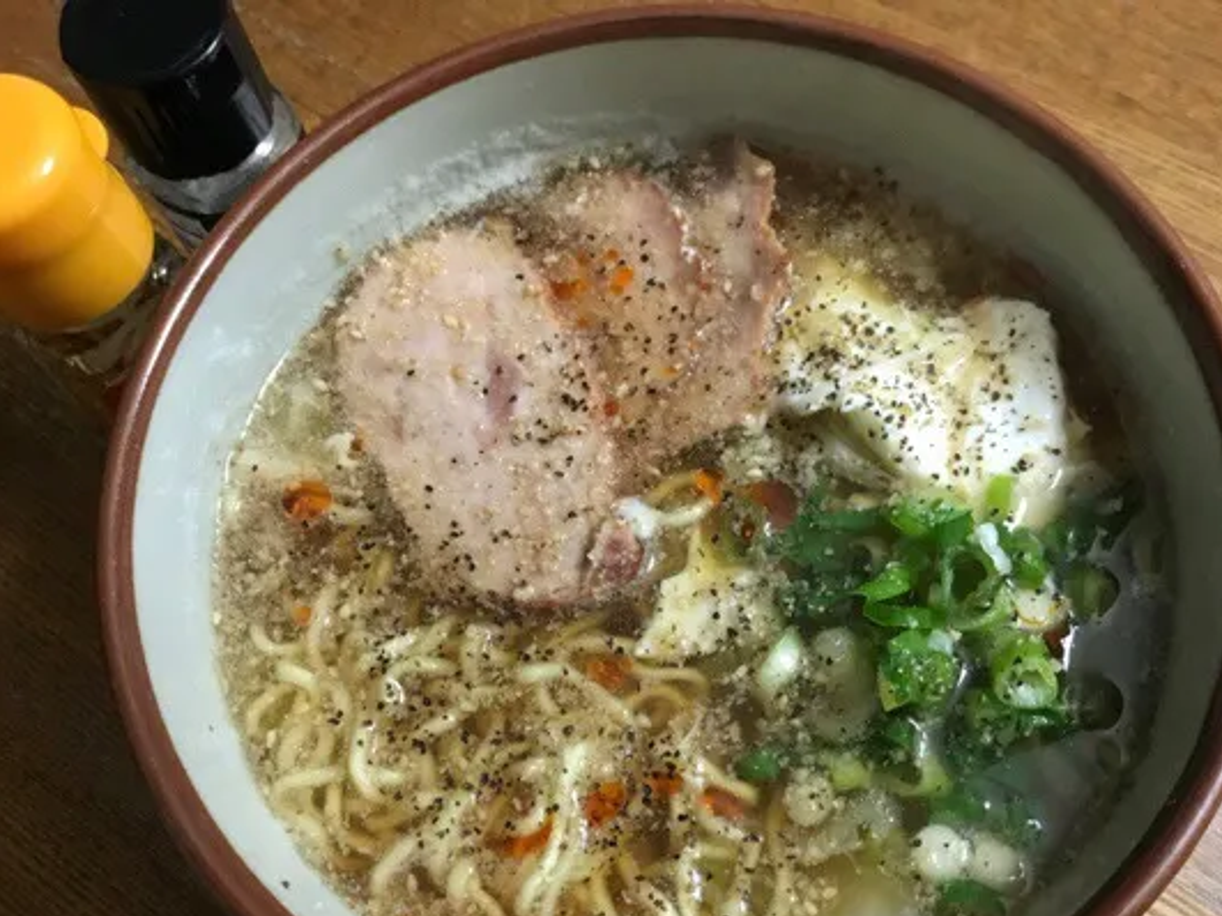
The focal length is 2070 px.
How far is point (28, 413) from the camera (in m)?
0.360
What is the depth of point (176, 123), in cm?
32.2
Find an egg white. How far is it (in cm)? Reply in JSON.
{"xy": [933, 387], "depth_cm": 34.2}
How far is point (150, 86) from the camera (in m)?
0.313
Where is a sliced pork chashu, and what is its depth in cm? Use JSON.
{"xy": [479, 413], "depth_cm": 35.5}
